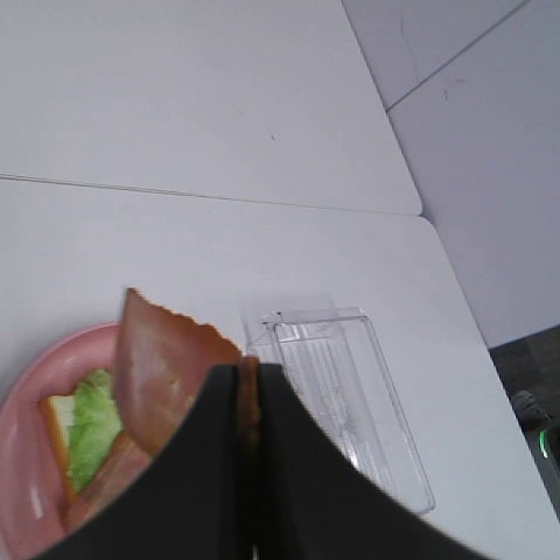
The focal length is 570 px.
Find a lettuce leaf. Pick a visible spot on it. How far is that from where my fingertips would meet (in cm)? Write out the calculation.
Where the fingertips would meet: at (241, 405), depth ≈ 12.1 cm
Lettuce leaf: at (97, 425), depth ≈ 39.9 cm
Forward = object depth − fingertip depth = 39.9 − 12.1 = 27.8 cm
Right of the fingertips ≈ -9.9 cm
Down from the fingertips ≈ 8.6 cm
Distance = √(forward² + right² + down²) = √(27.8² + (-9.9)² + 8.6²) = 30.7 cm
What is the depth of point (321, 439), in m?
0.087
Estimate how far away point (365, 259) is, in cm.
71.5
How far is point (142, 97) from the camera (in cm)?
61.0
